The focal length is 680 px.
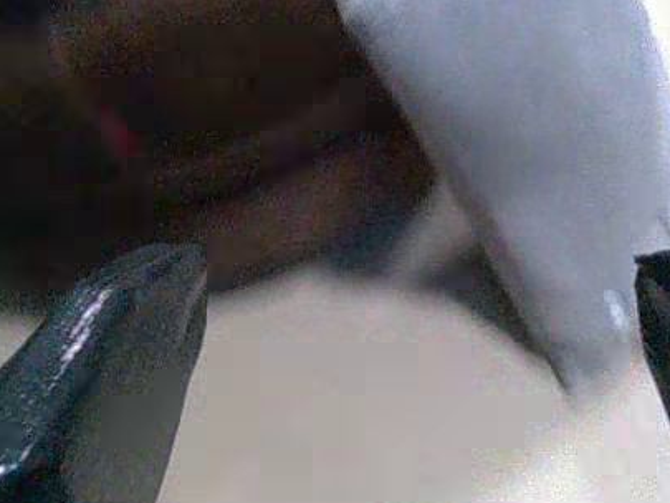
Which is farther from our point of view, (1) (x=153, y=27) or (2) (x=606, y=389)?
(2) (x=606, y=389)

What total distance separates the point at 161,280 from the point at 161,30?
14.68 inches

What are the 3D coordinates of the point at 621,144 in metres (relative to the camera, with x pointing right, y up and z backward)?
(0.200, 0.075, -0.461)

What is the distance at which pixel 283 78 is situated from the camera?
0.467 m

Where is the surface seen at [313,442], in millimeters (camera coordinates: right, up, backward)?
(-17, -159, -581)

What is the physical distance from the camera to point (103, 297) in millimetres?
78

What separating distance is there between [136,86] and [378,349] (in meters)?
0.310

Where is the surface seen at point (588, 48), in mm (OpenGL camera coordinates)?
(166, 133, -429)

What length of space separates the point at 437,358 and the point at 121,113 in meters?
0.331

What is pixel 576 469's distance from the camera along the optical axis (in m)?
0.526

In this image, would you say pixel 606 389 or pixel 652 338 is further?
pixel 606 389

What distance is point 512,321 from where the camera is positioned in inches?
23.93

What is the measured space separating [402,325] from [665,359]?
1.741ft

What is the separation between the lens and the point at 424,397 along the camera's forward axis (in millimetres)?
583

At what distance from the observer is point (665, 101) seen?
0.494 meters

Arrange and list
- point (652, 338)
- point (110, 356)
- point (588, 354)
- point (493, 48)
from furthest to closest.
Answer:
point (588, 354)
point (493, 48)
point (652, 338)
point (110, 356)

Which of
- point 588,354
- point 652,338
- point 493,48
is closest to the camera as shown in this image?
point 652,338

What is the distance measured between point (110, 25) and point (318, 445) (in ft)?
1.192

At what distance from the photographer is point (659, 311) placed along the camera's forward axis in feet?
0.318

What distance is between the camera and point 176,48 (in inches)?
16.91

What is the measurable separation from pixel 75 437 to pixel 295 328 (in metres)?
0.579

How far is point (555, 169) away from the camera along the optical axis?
17.64 inches

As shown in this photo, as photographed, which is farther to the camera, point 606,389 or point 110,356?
point 606,389
